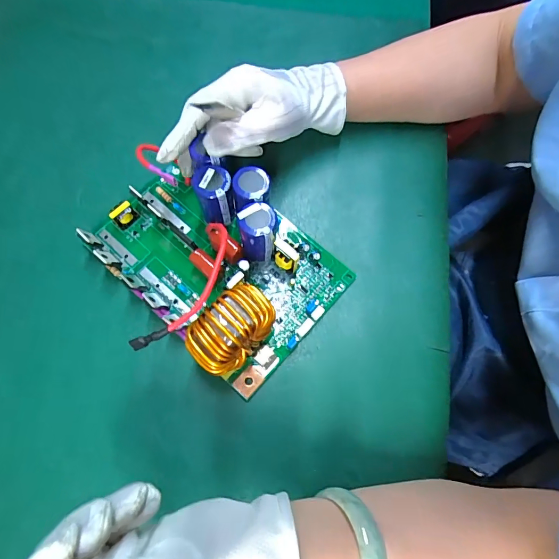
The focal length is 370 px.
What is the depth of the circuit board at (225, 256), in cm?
29.4
